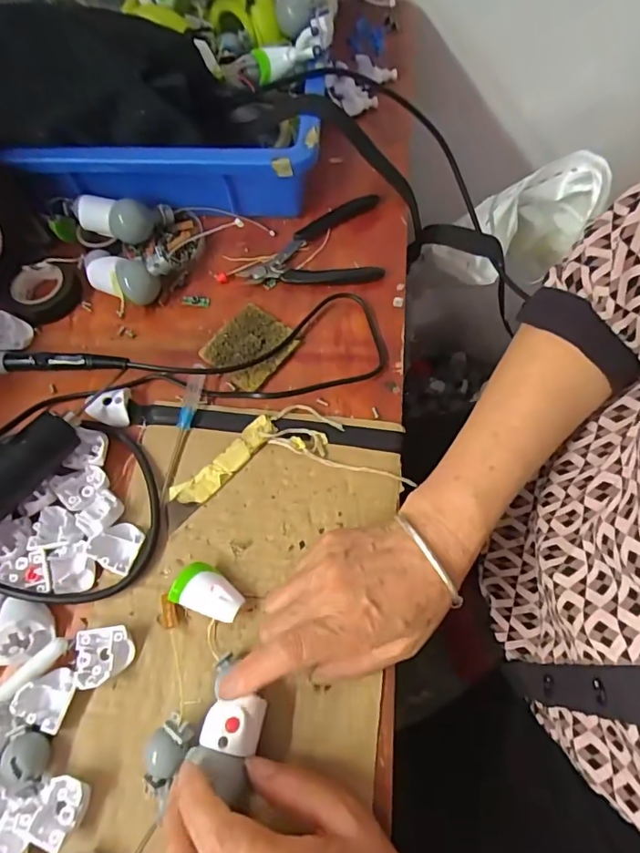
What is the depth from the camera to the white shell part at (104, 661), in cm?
32.0
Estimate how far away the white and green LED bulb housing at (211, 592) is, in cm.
33.1
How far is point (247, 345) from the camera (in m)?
0.414
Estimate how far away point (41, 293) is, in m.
0.435
